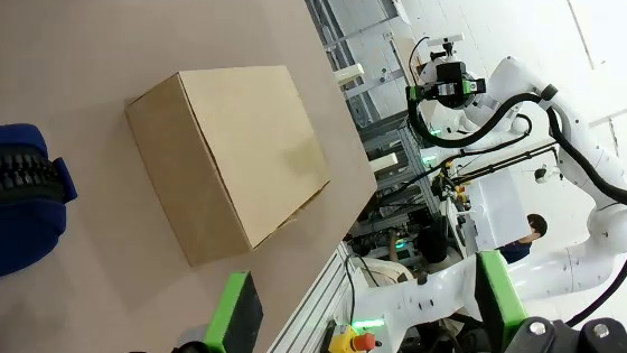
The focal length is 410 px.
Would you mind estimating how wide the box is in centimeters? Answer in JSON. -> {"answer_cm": 17.8}
